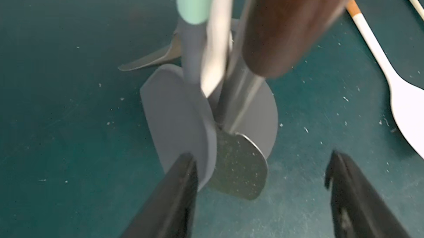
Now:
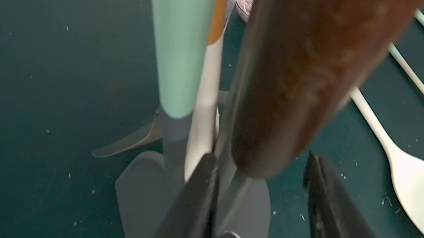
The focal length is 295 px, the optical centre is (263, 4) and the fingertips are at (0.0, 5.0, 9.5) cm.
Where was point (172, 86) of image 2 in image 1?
out of view
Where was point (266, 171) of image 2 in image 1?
[274, 68]
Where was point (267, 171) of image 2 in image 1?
[275, 68]
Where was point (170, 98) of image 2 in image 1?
[187, 3]
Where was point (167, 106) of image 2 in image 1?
[184, 13]
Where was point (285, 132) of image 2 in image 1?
[291, 29]
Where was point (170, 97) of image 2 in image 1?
[186, 3]
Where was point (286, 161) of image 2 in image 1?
[292, 58]
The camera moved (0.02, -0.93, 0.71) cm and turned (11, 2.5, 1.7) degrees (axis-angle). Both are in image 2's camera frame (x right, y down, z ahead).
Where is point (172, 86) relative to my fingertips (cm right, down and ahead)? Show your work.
Same point in image 1: out of view, so can't triangulate
Depth by eye ≈ 9.7 cm
Right of the camera ≈ -3.0 cm
Down from the camera ≈ 2.5 cm
Offset = (right, down, depth) − fingertips = (-3.0, 2.5, 9.7) − (0.0, 5.0, 9.5) = (-3.0, -2.5, 0.2) cm
Would the fingertips close on that exact spot? no
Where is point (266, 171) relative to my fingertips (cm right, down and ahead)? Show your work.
Same point in image 1: (274, 68)
Lens distortion: small, but non-square pixels can throw off triangulation
Depth by eye ≈ 8.4 cm
Right of the camera ≈ 0.1 cm
Down from the camera ≈ 4.5 cm
Offset = (right, down, depth) − fingertips = (0.1, 4.5, 8.4) − (0.0, 5.0, 9.5) = (0.1, -0.5, -1.1) cm
Would the fingertips close on that exact spot? yes
